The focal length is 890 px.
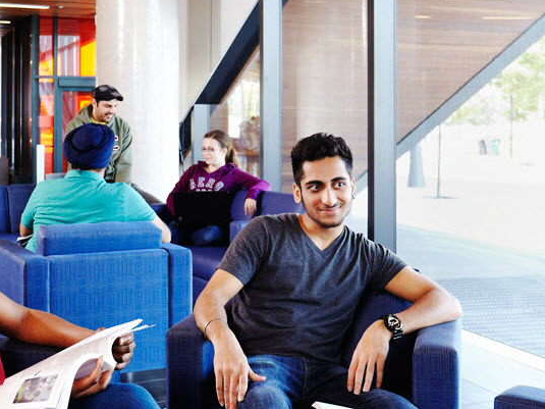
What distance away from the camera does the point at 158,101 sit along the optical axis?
21.7 feet

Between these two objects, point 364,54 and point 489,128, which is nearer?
point 489,128

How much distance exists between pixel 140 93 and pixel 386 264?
4.03 metres

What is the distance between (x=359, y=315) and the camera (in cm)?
296

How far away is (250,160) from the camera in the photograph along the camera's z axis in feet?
28.1

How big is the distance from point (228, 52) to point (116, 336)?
22.9ft

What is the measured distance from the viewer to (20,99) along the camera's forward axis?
17.5 meters

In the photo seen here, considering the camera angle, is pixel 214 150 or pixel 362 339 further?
pixel 214 150

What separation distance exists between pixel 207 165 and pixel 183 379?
12.3 ft

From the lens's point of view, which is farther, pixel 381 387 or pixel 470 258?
pixel 470 258

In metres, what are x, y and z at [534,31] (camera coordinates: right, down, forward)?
(1.42, -0.95, 4.98)

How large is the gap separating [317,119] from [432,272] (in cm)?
195

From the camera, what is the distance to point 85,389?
200cm

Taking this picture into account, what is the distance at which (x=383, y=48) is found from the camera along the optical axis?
536cm

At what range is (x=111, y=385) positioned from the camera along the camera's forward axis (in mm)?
2065

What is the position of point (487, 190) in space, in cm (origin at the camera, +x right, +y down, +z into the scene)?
(122, -8, 522)

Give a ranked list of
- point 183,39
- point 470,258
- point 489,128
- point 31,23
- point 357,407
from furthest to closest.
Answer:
point 31,23 → point 183,39 → point 470,258 → point 489,128 → point 357,407

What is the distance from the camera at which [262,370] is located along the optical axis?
2.55 metres

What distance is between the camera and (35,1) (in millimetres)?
14570

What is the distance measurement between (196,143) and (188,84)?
707mm

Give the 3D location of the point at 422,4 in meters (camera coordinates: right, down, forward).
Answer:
(0.95, -1.28, 5.78)

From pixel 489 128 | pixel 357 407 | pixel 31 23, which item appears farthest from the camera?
pixel 31 23

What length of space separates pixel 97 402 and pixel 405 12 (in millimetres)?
4216
